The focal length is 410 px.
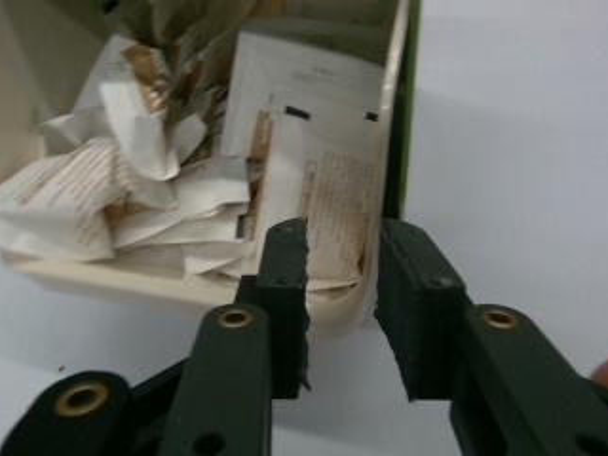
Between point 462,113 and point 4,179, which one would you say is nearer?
point 4,179

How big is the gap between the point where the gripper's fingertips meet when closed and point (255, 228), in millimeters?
70

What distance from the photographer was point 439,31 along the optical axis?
11.63 inches

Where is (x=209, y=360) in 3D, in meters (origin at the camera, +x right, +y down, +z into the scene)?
(-0.014, 0.020, 0.061)

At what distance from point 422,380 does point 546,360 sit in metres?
0.02

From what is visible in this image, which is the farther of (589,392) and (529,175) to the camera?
(529,175)

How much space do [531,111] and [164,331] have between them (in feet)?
0.76

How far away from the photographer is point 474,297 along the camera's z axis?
17.6 centimetres

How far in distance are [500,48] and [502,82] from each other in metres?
0.04

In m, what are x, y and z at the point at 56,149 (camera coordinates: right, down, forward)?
(-0.113, -0.036, 0.189)

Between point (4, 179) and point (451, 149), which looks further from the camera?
point (451, 149)

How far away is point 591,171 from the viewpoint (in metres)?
0.20

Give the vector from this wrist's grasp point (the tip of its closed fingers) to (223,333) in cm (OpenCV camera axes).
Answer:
(-2.3, 1.1, -4.5)

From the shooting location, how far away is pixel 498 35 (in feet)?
0.93

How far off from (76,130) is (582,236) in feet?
0.77

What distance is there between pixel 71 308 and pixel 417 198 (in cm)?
18.2

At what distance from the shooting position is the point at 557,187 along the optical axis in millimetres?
203

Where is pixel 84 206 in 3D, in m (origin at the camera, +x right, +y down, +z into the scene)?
(-0.092, -0.009, 0.174)

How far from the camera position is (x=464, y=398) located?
0.07 m

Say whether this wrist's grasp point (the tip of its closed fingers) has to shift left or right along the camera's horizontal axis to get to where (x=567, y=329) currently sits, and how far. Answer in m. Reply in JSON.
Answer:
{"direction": "right", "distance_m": 0.095}

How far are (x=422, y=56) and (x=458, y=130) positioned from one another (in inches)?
3.05

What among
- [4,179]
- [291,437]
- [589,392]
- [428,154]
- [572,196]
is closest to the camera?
[589,392]

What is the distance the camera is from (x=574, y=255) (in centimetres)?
18.1

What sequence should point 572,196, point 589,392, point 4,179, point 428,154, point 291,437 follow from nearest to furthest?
1. point 589,392
2. point 291,437
3. point 4,179
4. point 572,196
5. point 428,154

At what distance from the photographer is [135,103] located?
171 millimetres

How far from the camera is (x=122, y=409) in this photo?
5.6cm

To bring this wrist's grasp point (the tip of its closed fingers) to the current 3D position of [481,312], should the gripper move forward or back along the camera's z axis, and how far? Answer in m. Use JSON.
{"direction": "back", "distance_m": 0.038}
